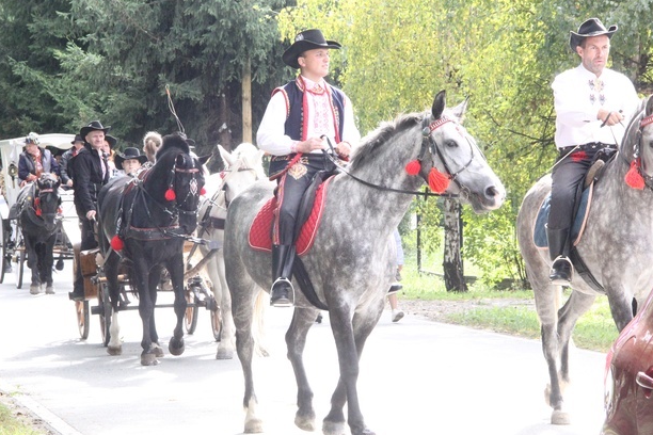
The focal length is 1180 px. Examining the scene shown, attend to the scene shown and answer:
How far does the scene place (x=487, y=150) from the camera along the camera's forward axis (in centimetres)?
2114

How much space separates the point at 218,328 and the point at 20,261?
9.34 meters

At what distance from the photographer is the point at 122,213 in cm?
1344

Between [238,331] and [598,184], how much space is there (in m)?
3.02

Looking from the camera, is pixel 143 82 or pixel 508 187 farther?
pixel 143 82

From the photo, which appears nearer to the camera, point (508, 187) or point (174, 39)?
point (508, 187)

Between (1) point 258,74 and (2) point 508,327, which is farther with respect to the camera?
(1) point 258,74

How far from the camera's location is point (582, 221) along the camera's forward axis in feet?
28.9

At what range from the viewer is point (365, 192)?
27.4 feet

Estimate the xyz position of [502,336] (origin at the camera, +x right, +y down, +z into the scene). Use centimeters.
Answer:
(216, 147, 1457)

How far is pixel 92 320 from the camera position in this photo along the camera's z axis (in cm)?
1748

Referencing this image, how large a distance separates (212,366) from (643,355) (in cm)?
845

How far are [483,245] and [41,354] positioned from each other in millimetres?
12659

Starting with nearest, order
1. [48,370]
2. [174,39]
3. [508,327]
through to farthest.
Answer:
1. [48,370]
2. [508,327]
3. [174,39]

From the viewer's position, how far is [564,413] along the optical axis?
8842 mm

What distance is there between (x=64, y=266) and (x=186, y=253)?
1314 centimetres

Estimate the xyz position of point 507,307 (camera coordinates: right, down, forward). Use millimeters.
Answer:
(2803, 1397, 18298)

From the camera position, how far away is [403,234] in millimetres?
32016

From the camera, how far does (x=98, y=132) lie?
629 inches

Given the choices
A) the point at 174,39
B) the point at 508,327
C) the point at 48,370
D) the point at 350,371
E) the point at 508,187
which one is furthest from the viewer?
the point at 174,39

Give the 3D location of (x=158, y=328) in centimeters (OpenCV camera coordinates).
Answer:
(-228, 151, 1609)

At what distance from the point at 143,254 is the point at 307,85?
4698mm

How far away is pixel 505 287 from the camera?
89.3 feet
